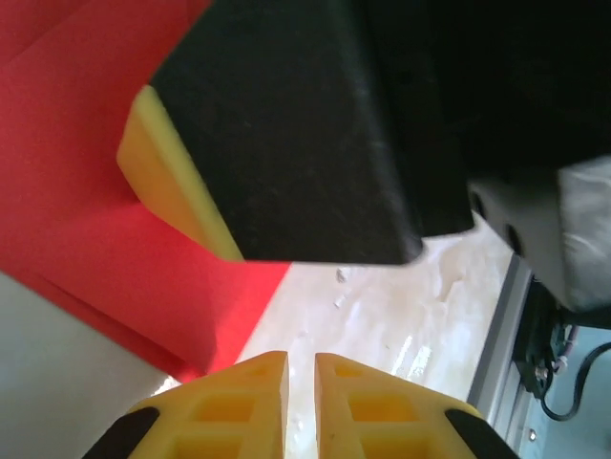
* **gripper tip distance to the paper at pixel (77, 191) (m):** 0.070
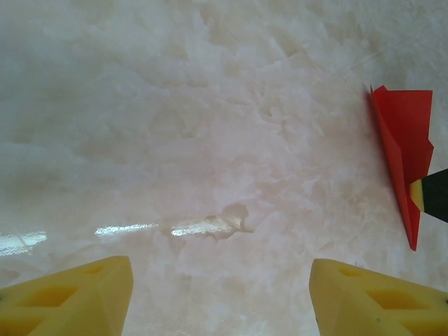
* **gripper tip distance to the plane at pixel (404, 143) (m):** 0.333
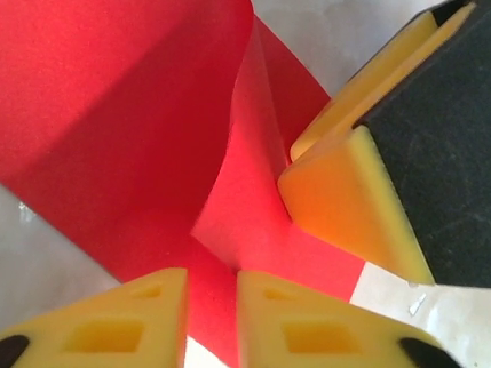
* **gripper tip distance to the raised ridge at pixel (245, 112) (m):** 0.067
